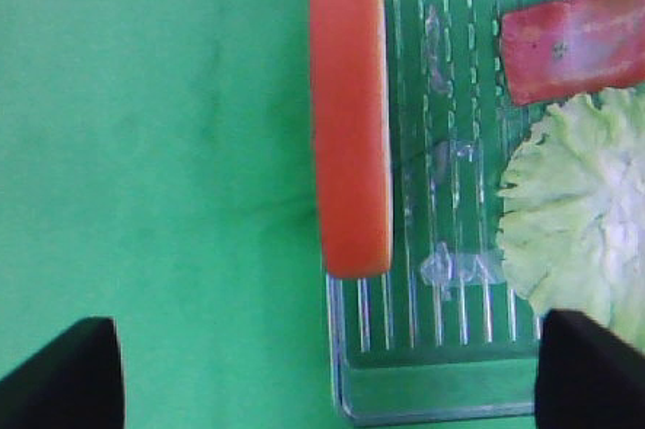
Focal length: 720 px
Placing a thin print of this photo face down on a lightbox and looking down through the paper, which side would the ruffled pale green lettuce leaf at (622, 224) appear on: left or right? Answer in JSON.
=> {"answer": "left"}
Would moving the gripper right in the camera's view bring it closer to the ruffled pale green lettuce leaf at (622, 224)? Answer in JSON.
=> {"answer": "yes"}
